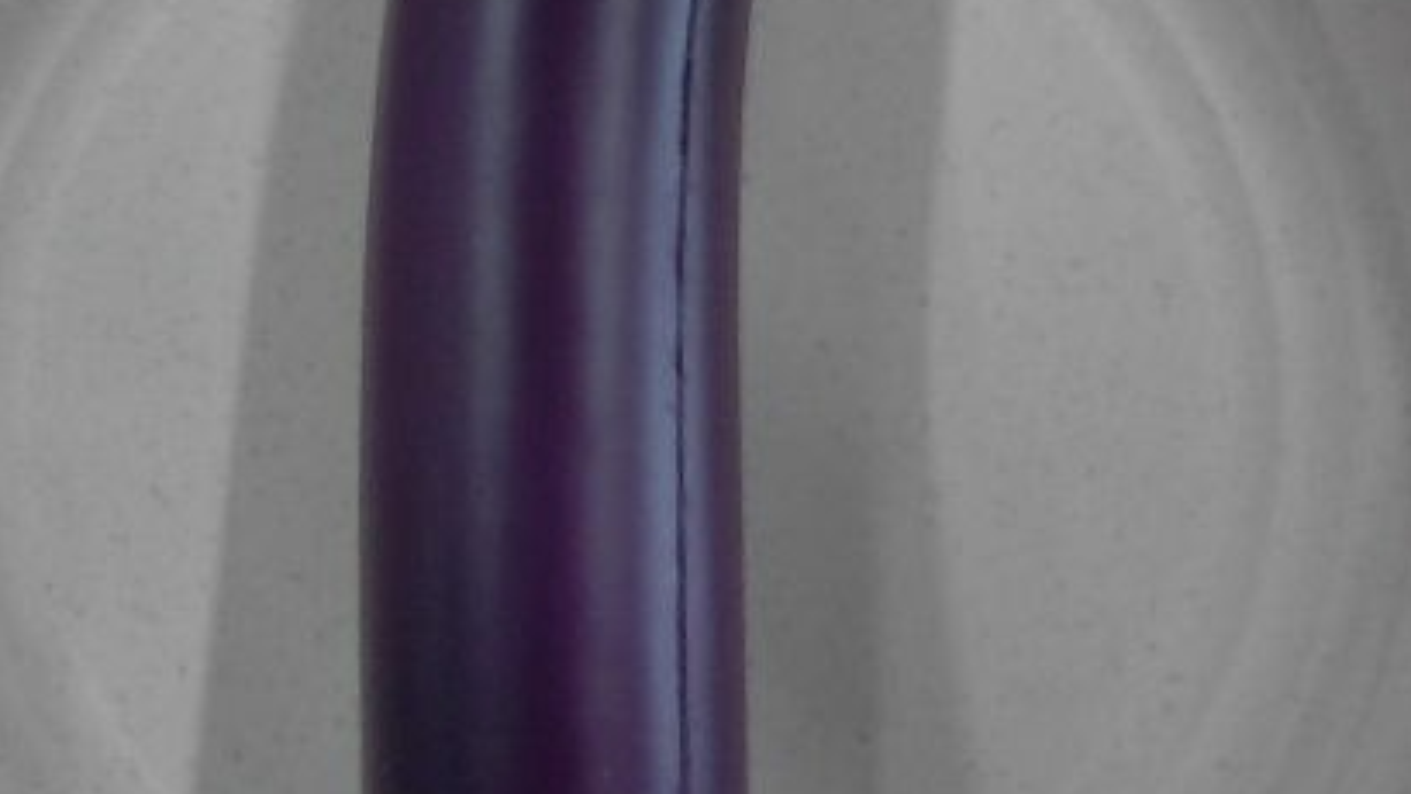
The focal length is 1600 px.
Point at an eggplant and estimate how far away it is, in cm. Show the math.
Location: (553, 440)
Endpoints: (372, 232), (734, 238)
Apparent size = √((734 - 372)² + (238 - 232)²) = 362 px
Actual size ≈ 3.7 cm
Depth = focal length · actual size / apparent size = 1600 · 3.7 / 362 = 16.4 cm
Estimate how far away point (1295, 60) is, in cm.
19.1
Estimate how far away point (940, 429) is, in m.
0.19
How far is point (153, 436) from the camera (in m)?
0.20
